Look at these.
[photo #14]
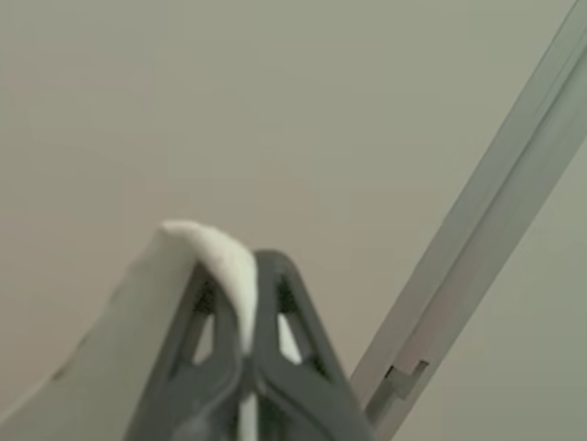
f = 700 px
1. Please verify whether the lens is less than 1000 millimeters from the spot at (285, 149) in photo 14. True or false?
true
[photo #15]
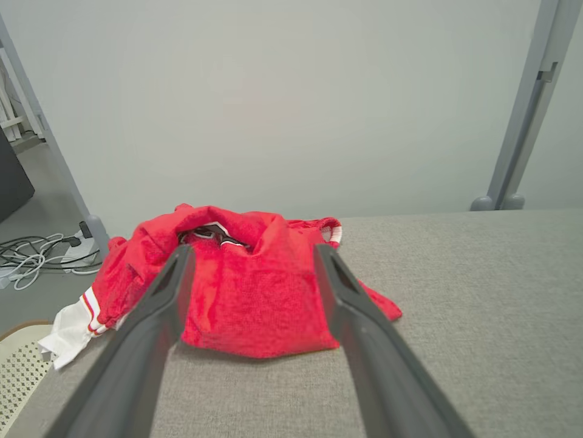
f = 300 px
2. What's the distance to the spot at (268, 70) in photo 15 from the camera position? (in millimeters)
568 millimeters
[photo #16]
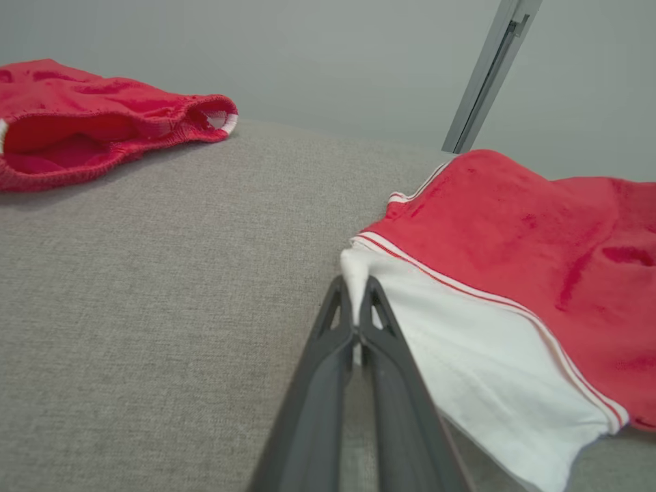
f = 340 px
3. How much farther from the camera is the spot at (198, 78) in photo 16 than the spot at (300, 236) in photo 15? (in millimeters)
316 millimeters
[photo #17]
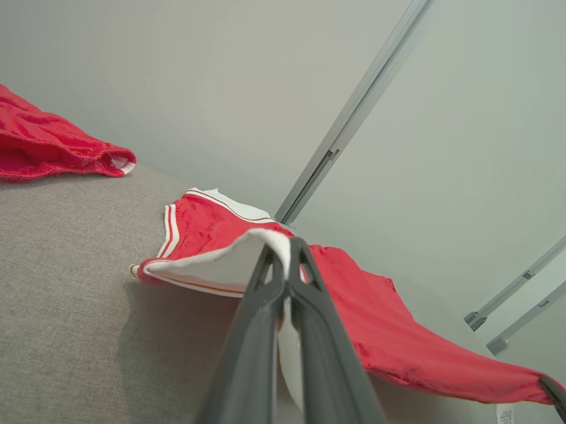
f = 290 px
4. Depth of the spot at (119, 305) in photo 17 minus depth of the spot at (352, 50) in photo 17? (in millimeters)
-442 millimeters
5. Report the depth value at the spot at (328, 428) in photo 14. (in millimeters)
71 millimeters
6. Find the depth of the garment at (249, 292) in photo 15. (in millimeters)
224 millimeters
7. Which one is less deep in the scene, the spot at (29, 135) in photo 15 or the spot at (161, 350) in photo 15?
the spot at (161, 350) in photo 15
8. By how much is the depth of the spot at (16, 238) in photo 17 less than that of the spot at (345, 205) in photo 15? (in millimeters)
476 millimeters
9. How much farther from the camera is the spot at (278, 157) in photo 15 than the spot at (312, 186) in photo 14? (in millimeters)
209 millimeters
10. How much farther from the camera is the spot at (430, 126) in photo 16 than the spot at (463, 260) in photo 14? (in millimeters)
149 millimeters
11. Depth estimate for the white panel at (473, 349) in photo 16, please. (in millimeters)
120 millimeters
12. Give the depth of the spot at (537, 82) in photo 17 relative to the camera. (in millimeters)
765 millimeters
